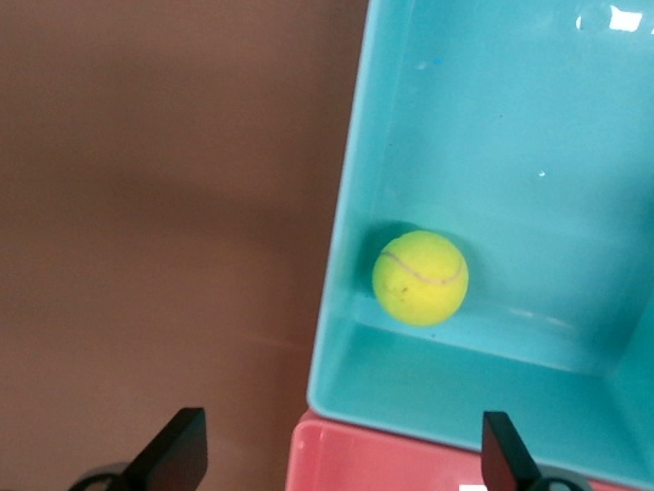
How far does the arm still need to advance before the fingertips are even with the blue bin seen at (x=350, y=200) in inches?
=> 4.0 inches
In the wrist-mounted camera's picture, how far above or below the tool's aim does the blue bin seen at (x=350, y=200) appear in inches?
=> up 3.0 inches
